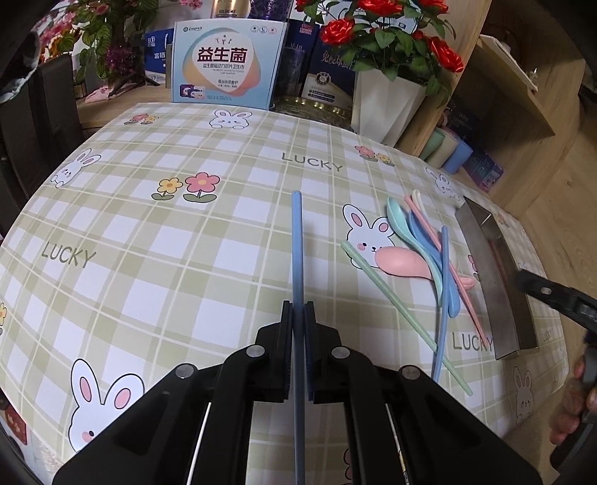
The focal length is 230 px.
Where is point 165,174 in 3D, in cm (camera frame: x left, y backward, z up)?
(16.2, -24.0, 9.1)

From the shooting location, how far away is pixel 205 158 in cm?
27.4

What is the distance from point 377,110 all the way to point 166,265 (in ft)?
1.57

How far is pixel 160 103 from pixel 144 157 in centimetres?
26.0

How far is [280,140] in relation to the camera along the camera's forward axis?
341 millimetres

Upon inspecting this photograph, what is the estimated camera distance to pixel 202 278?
0.18 meters

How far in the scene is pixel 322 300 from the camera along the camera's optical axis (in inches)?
7.54

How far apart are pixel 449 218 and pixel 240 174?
0.34 metres

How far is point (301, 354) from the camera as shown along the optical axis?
116 mm

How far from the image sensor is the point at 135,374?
117 mm

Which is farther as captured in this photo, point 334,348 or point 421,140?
point 421,140

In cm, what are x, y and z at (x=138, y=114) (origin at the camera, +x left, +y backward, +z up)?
(33.1, -33.5, 28.1)

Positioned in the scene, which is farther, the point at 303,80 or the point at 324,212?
the point at 303,80

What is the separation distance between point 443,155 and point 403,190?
0.31 meters

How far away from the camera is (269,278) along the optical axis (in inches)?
7.59

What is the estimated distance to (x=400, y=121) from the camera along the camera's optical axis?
1.358 feet

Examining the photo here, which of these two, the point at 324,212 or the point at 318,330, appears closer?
the point at 318,330
